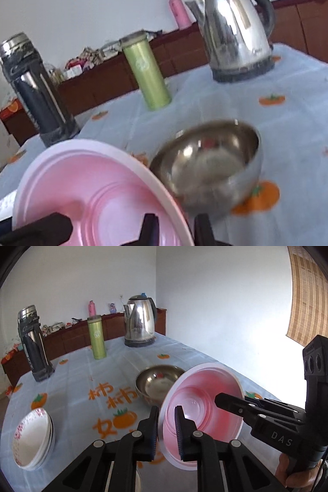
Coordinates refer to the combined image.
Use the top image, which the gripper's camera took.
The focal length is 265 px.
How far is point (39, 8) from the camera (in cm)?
225.1
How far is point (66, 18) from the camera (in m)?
2.331
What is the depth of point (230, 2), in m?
0.497
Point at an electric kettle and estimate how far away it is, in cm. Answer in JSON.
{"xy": [235, 29], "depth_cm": 52.5}
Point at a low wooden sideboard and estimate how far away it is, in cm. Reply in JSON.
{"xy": [311, 25], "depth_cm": 190.7}
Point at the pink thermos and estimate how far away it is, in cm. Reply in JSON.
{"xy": [179, 10], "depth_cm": 216.3}
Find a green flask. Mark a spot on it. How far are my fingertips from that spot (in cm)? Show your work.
Where the fingertips would meet: at (175, 228), depth ≈ 12.9 cm
Green flask: at (148, 74), depth ≈ 56.9 cm
Forward = object depth - fingertip depth = 56.9 - 12.9 = 44.0 cm
Right of the fingertips ≈ -5.7 cm
Down from the fingertips ≈ -21.8 cm
Total distance = √(forward² + right² + down²) = √(44.0² + (-5.7)² + (-21.8)²) = 49.4 cm
